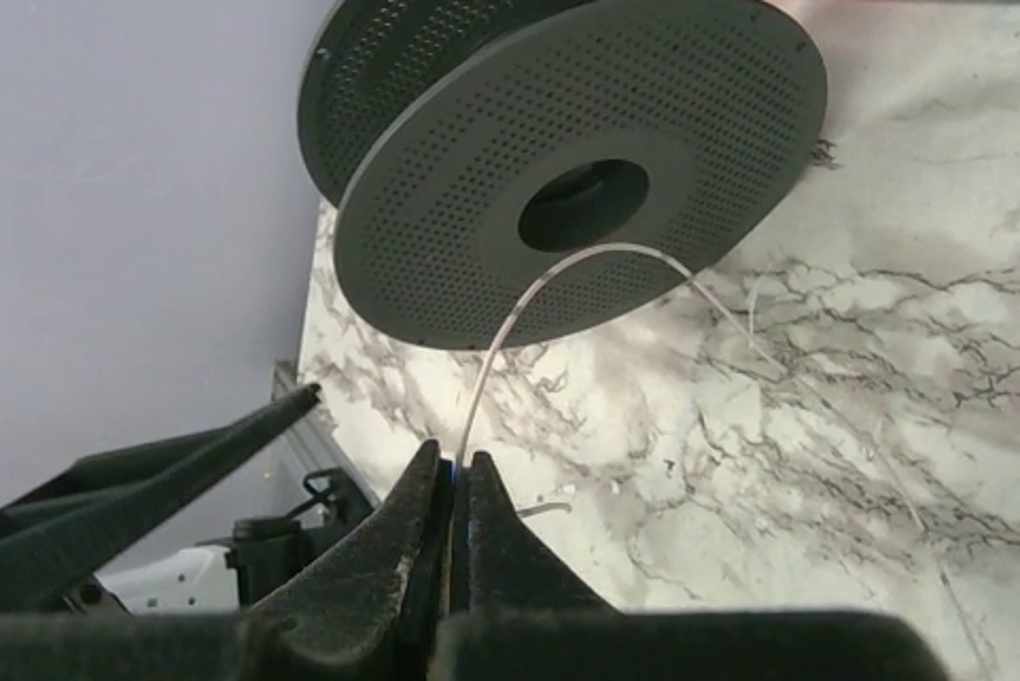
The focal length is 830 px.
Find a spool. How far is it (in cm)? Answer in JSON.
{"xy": [550, 75], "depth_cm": 25.3}
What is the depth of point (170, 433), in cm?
90.7
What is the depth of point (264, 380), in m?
0.936
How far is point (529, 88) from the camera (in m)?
0.254
